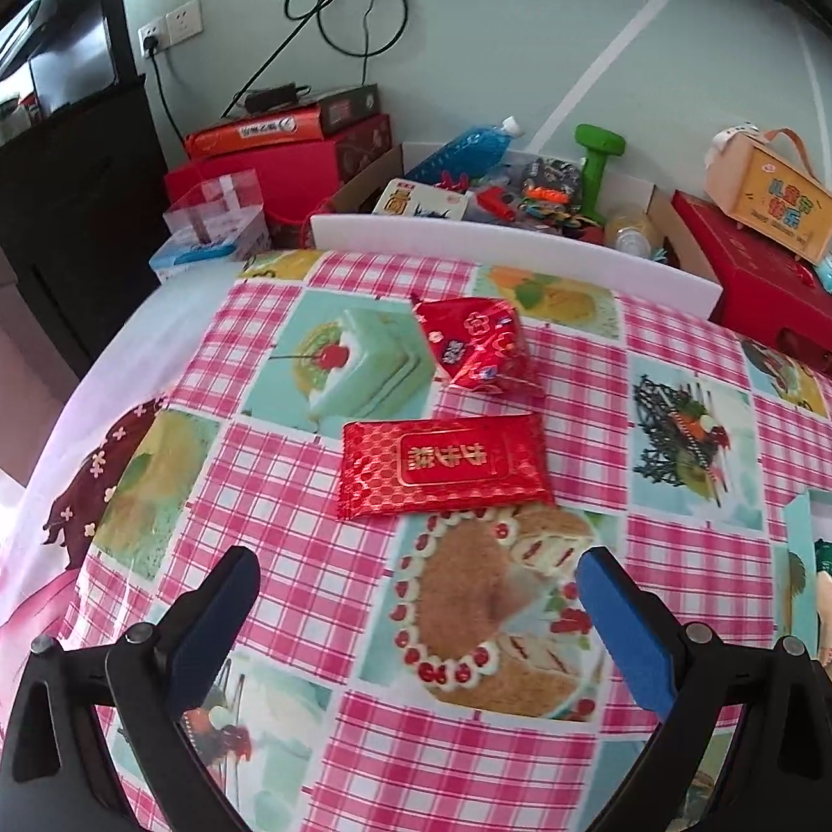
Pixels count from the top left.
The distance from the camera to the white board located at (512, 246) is 31.0cm.
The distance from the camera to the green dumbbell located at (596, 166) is 41.2cm.
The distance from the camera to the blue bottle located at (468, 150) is 42.9cm.
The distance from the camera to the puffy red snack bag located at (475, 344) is 21.0cm.
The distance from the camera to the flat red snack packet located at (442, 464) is 21.0cm.
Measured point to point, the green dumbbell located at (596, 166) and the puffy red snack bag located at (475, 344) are 45.0cm apart.
